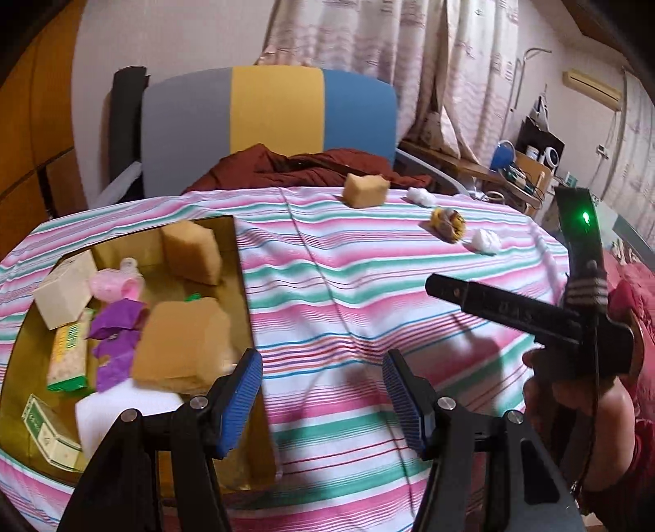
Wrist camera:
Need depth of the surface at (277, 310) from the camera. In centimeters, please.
23.9 centimeters
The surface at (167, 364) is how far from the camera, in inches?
5.1 inches
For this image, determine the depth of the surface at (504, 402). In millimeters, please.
175 millimeters
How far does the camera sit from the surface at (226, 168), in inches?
21.3 inches
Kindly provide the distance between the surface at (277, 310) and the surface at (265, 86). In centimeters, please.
95.5 centimeters
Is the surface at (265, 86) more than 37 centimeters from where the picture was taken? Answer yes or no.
yes
